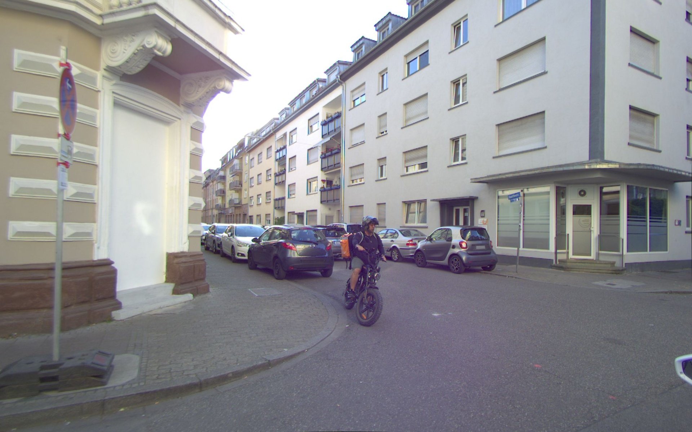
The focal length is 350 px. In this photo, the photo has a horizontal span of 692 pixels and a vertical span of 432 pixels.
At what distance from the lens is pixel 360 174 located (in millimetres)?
25637

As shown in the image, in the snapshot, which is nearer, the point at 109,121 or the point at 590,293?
the point at 109,121

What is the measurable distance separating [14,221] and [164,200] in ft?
7.89

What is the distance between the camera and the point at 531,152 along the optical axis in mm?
13611

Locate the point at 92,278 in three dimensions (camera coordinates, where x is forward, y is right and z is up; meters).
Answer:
(5.12, -3.70, -0.83)

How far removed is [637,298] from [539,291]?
6.09 feet

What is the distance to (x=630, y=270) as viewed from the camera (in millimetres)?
11885

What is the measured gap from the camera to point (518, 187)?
11.7 metres

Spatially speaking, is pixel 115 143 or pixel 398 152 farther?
pixel 398 152

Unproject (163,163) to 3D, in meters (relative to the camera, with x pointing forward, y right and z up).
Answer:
(6.83, -3.57, 1.01)

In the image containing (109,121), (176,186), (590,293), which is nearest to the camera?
(109,121)

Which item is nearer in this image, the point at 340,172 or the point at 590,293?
the point at 590,293

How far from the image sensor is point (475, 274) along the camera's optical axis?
1054 centimetres

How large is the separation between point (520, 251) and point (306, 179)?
22974 mm

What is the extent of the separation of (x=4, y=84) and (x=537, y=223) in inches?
575

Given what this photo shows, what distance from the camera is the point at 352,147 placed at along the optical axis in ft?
84.9

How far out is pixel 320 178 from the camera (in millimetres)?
30889

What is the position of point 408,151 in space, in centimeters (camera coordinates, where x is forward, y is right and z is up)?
(2042, 344, 374)

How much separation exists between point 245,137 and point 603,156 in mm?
51084

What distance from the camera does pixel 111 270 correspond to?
17.9 feet

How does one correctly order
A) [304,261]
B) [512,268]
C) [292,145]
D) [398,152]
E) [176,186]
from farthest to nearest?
[292,145] → [398,152] → [512,268] → [304,261] → [176,186]

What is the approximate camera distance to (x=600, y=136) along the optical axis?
1177cm

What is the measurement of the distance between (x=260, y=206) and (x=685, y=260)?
41642 mm
